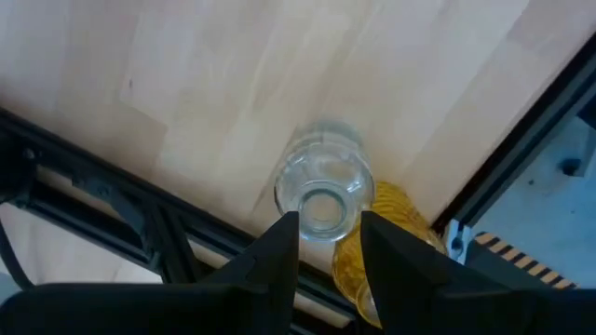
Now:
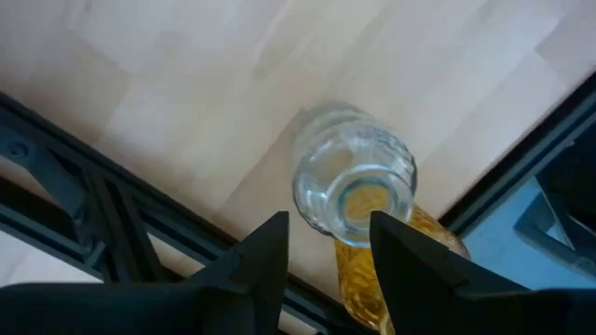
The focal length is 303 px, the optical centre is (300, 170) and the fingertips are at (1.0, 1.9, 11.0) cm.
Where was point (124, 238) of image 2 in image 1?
[172, 249]
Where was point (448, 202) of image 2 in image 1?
[445, 198]
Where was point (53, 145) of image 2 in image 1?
[123, 186]
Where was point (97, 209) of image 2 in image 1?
[153, 229]
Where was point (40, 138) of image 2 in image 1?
[115, 182]
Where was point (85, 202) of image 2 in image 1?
[145, 224]
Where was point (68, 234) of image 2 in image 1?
[139, 246]
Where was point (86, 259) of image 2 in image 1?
[149, 263]
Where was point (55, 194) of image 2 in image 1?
[126, 220]
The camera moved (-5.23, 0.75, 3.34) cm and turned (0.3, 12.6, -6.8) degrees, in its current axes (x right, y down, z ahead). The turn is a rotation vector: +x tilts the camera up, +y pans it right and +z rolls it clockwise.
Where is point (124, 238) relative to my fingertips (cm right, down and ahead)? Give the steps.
In image 1: (172, 249)
Lens distortion: small
With the camera's turn undone = (172, 249) rotated by (-0.3, -12.6, 6.8) degrees = (73, 239)
Disparity in x = 73 − 124 = -51 px
Pixels from centre = 73 − 300 = -227 px
Depth = (focal length × move right − pixels from centre × move ahead) / disparity = (303 × (-5.23) − (-227) × 3.34) / (-51) = (-1584.69 − (-758.18)) / (-51) = -826.51 / (-51) = 16.2 cm
Right of the camera ≈ -9.6 cm
Down from the camera ≈ 3.7 cm
From the fingertips = (right, down, depth) − fingertips = (-9.6, 3.7, 16.2) − (1.0, 1.9, 11.0) = (-10.6, 1.8, 5.2) cm
Would closing now pinch that exact spot? no
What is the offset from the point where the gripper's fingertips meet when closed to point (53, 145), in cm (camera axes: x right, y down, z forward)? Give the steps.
In image 1: (123, 186)
Lens distortion: small
With the camera's turn undone = (123, 186) rotated by (-0.3, -12.6, 6.8) degrees = (18, 161)
Disparity in x = 18 − 53 = -35 px
Pixels from centre = 18 − 300 = -282 px
Depth = (focal length × move right − pixels from centre × move ahead) / disparity = (303 × (-5.23) − (-282) × 3.34) / (-35) = (-1584.69 − (-941.88)) / (-35) = -642.81 / (-35) = 18.4 cm
Right of the camera ≈ -15.3 cm
Down from the camera ≈ -1.5 cm
From the fingertips = (right, down, depth) − fingertips = (-15.3, -1.5, 18.4) − (1.0, 1.9, 11.0) = (-16.3, -3.4, 7.4) cm
Would closing now pinch that exact spot? no
